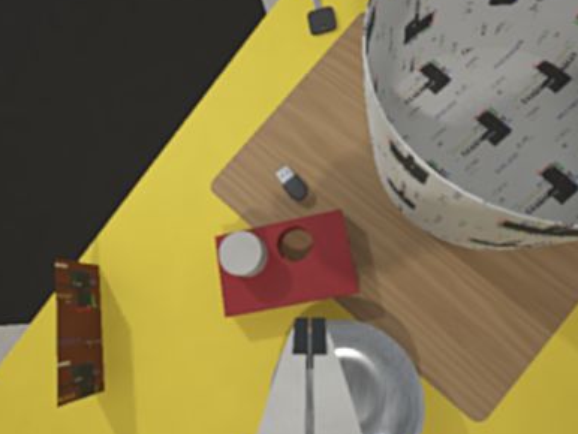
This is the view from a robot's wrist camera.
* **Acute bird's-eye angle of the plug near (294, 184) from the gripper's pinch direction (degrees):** 53
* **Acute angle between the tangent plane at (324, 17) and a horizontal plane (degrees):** 0
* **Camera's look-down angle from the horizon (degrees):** 73
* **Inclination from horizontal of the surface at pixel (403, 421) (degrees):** 47
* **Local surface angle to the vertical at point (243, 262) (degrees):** 89
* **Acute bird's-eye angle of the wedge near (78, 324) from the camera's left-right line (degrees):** 80
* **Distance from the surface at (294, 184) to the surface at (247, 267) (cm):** 8.1
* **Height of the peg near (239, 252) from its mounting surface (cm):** 1.9
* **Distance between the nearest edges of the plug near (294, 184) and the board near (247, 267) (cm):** 1.7
